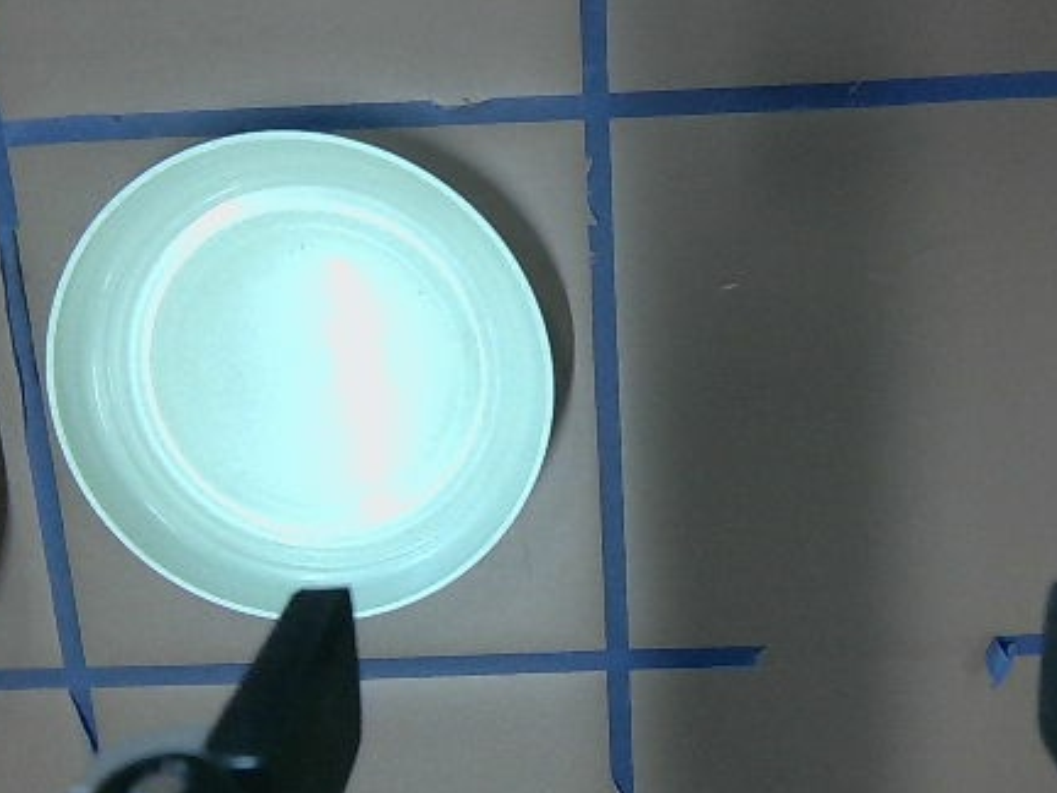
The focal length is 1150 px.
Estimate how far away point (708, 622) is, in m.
0.493
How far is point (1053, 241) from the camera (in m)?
0.454
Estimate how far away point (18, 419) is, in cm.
47.5
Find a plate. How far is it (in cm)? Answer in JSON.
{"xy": [297, 361], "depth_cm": 46.1}
